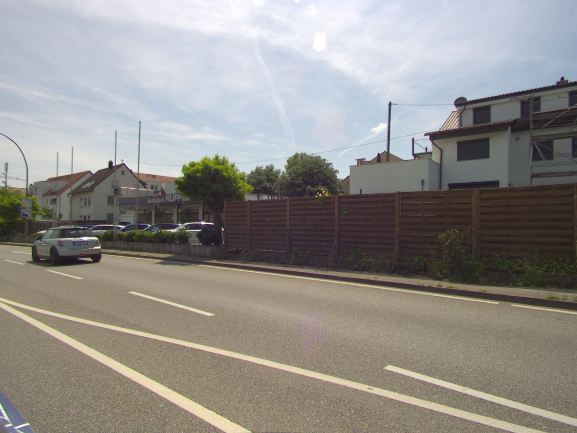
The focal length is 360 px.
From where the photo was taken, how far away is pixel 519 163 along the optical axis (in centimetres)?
2196

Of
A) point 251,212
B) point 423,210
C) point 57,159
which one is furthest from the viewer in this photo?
point 57,159

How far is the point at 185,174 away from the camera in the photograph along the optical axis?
48.9ft

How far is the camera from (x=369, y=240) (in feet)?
33.6

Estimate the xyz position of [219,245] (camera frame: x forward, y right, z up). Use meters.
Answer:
(15.42, -2.99, -1.24)

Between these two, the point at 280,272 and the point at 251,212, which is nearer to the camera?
the point at 280,272

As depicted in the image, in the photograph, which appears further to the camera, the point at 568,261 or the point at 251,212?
the point at 251,212

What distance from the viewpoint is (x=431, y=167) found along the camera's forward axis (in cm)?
2117

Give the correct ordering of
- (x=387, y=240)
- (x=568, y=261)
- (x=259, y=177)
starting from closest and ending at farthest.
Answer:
1. (x=568, y=261)
2. (x=387, y=240)
3. (x=259, y=177)

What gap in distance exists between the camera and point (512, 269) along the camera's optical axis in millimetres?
8016

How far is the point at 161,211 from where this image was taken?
39.5 metres

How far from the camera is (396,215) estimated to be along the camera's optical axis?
9744mm

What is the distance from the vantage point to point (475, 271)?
8217 millimetres

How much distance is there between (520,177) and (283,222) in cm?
1723

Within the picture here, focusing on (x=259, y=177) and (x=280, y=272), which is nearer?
(x=280, y=272)

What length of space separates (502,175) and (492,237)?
575 inches

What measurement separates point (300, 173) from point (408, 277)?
45.9m

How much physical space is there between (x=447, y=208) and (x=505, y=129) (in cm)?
1441

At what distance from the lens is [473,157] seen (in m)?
21.6

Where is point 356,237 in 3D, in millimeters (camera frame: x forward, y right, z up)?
(10495, 1963, -593)

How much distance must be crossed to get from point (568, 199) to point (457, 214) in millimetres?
2111

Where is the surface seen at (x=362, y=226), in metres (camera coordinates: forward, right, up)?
(10.36, 2.11, -0.27)

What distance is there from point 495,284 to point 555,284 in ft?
3.41
